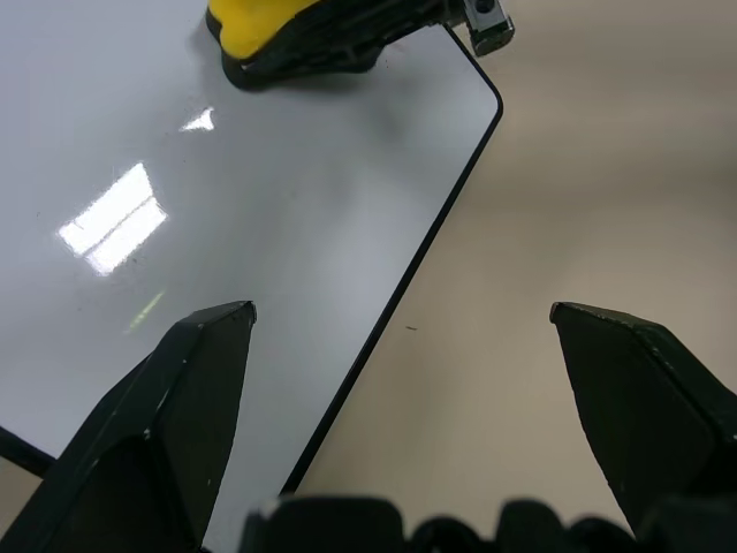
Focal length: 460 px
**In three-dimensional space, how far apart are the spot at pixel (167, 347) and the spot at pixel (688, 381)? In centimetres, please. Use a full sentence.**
The straight-line distance between the spot at pixel (167, 347) and the spot at pixel (688, 381) is 7.9 centimeters.

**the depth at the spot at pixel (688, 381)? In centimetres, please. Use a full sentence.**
The distance between the lens and the spot at pixel (688, 381) is 6.5 centimeters.

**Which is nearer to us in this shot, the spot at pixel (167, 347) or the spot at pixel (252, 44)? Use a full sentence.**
Comparing the spot at pixel (167, 347) with the spot at pixel (252, 44), the nearer to the camera is the spot at pixel (167, 347).

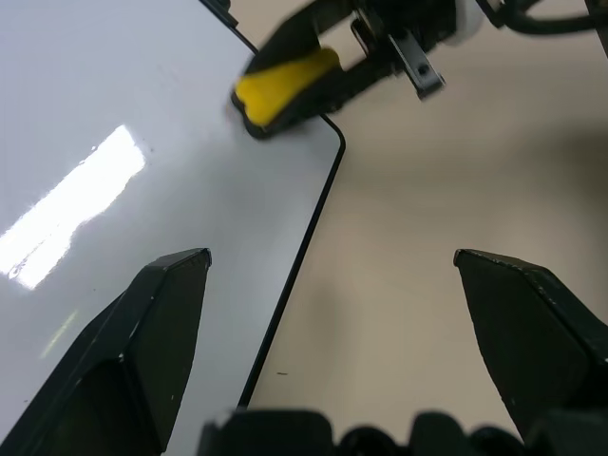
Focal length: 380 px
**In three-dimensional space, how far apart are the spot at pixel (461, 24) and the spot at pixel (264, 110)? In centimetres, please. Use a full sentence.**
The straight-line distance between the spot at pixel (461, 24) and the spot at pixel (264, 110) is 10.8 centimeters.

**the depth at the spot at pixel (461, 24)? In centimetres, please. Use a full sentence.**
The distance between the lens and the spot at pixel (461, 24) is 18.6 centimeters.

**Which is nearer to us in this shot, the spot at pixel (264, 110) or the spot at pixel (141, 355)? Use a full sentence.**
Comparing the spot at pixel (264, 110) with the spot at pixel (141, 355), the nearer to the camera is the spot at pixel (141, 355).

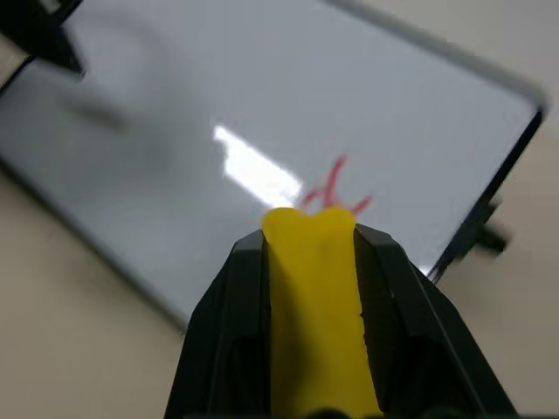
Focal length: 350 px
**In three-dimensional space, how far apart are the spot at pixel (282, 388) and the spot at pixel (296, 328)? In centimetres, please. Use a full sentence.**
The straight-line distance between the spot at pixel (282, 388) and the spot at pixel (296, 328) is 1.4 centimeters.

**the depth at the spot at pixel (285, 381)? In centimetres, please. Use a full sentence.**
The distance between the lens and the spot at pixel (285, 381) is 7.8 centimeters.

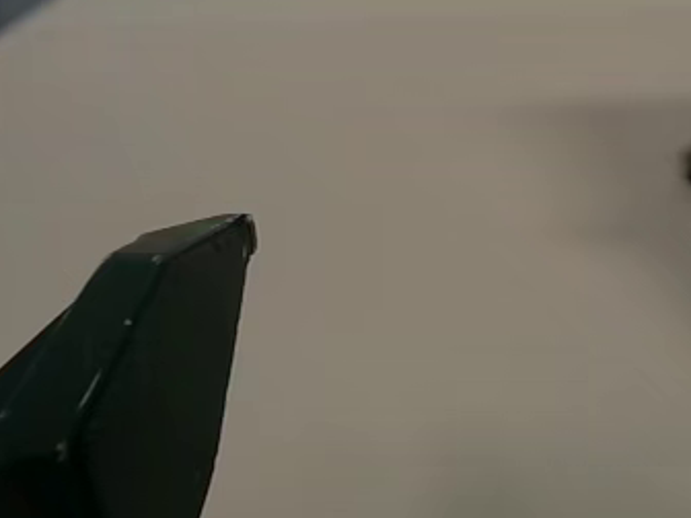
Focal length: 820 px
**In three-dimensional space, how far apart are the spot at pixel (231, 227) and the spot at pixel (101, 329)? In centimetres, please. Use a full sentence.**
The straight-line distance between the spot at pixel (231, 227) and the spot at pixel (101, 329) is 2.9 centimeters.

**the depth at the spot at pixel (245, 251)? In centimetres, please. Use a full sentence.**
The distance between the lens and the spot at pixel (245, 251) is 10.5 centimeters.

